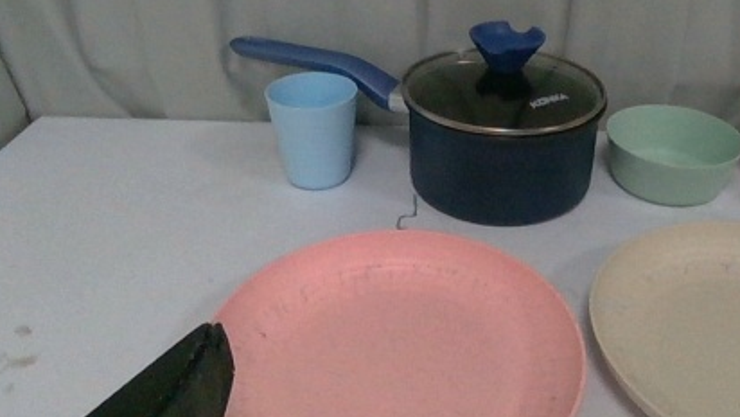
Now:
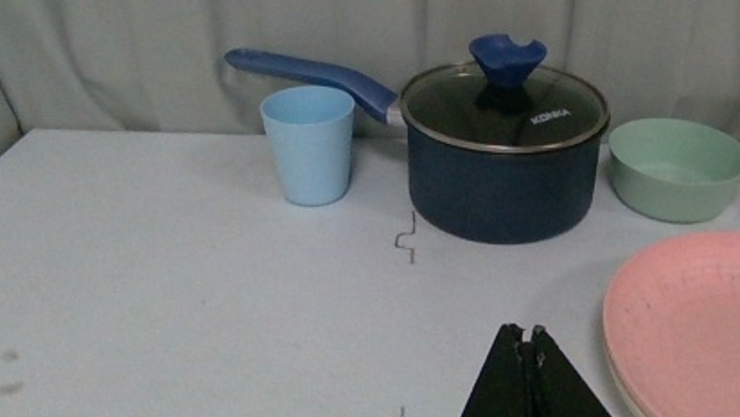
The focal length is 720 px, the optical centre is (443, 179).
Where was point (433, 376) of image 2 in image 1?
[434, 350]
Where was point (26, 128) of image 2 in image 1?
[34, 115]
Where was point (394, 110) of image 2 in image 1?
[396, 96]
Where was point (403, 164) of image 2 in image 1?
[404, 149]
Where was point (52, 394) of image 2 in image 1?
[65, 367]
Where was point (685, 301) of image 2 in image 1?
[679, 279]
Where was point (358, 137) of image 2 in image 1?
[360, 123]
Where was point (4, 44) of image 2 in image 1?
[13, 31]
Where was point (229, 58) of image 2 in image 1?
[233, 45]
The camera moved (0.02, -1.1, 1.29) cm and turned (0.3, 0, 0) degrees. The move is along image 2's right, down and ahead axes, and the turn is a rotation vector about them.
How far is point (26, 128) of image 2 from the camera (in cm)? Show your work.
In image 1: (34, 115)
Lens distortion: small
With the camera's turn undone = (34, 115) rotated by (-0.3, 0, 0) degrees = (34, 119)
Shift in y = 119 - 128 = -9 px, too small to triangulate
Depth ≈ 71.7 cm
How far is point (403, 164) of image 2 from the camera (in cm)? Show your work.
In image 1: (404, 149)
Lens distortion: small
With the camera's turn undone = (404, 149) rotated by (-0.3, 0, 0) degrees = (404, 153)
Shift in y = 153 - 164 = -11 px
Pixels from centre = 153 - 179 = -26 px
Depth = (focal length * move down - pixels from centre * move ahead) / shift = (720 * (-1.1) - (-26) * 1.29) / (-11) = (-792 - (-33.54)) / (-11) = -758.46 / (-11) = 69.0 cm
